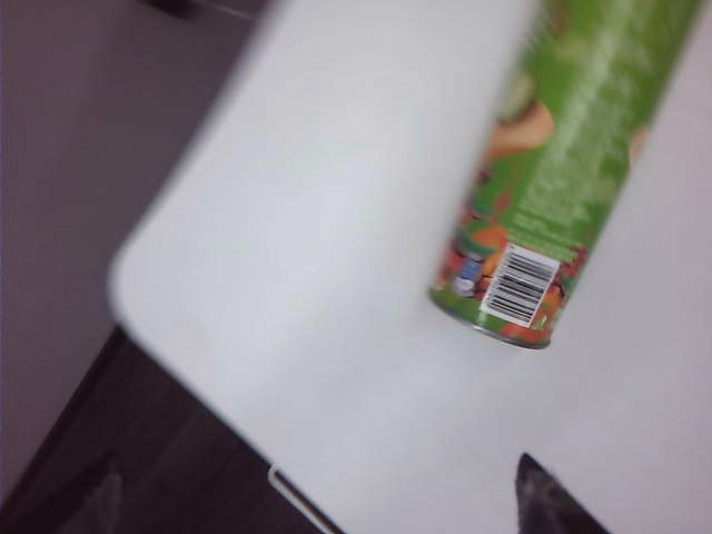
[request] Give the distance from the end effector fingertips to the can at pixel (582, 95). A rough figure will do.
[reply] It's 7in.
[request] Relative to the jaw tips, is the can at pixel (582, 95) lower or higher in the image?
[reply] In the image, the can at pixel (582, 95) appears higher than the jaw tips.
